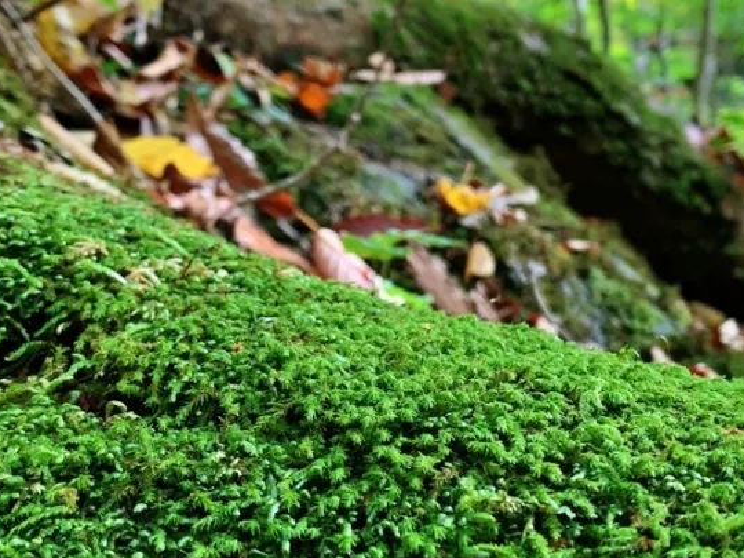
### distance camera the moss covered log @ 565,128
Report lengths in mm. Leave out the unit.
973

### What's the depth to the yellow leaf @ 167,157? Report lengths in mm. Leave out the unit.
604

